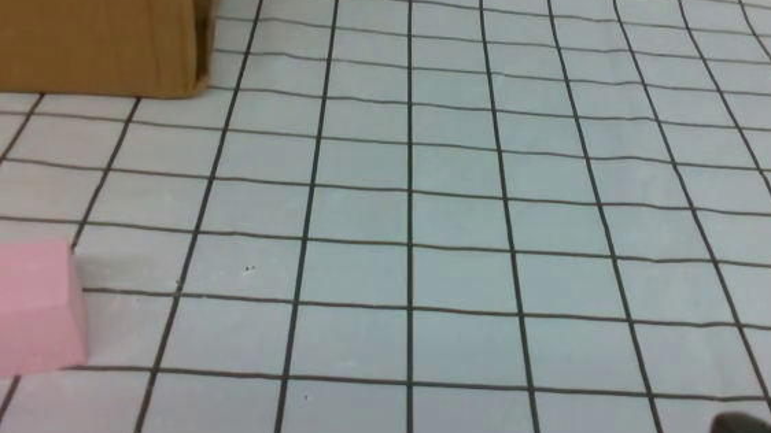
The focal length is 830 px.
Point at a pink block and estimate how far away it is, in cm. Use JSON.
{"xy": [41, 293], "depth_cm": 29.9}
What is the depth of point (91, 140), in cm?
41.7
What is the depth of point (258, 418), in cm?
31.1
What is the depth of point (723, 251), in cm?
41.1
